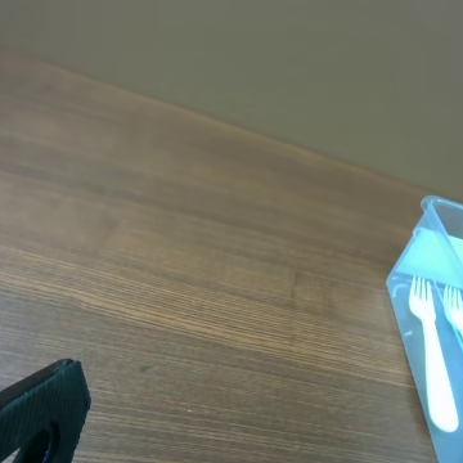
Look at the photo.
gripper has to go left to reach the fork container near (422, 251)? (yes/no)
No
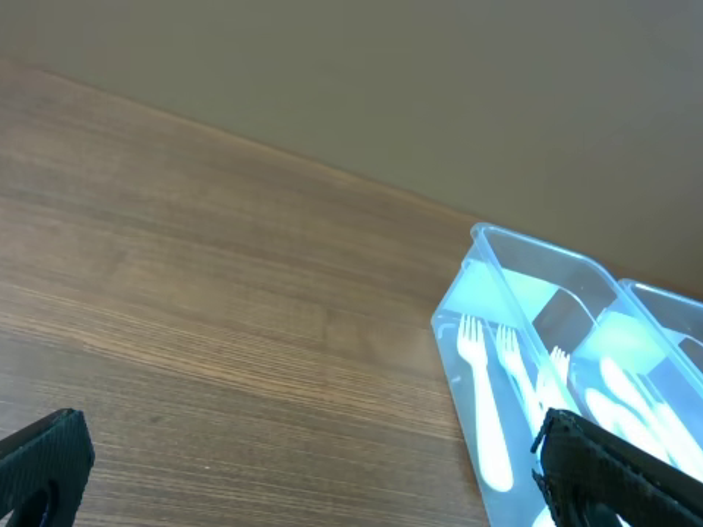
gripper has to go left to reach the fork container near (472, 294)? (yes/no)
No
